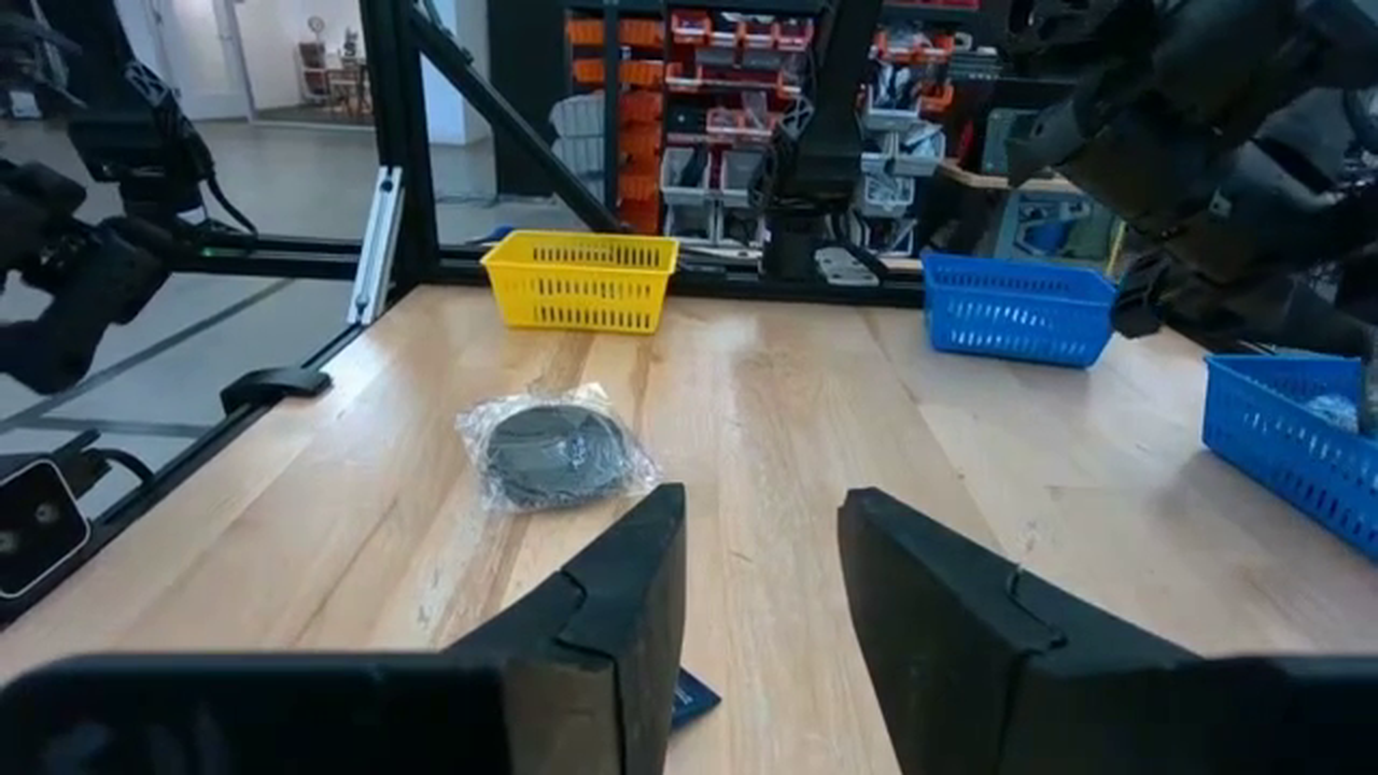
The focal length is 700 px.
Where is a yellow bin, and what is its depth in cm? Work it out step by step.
Position in the image: (575, 280)
Endpoints: (488, 276), (667, 286)
Size in the image = √((667 - 488)² + (286 - 276)²) = 179 px
True size ≈ 14.2 cm
Distance = focal length × true size / size in the image = 700 × 14.2 / 179 = 55.5 cm
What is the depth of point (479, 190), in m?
4.49
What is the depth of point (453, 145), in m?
4.42
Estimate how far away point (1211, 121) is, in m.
0.28
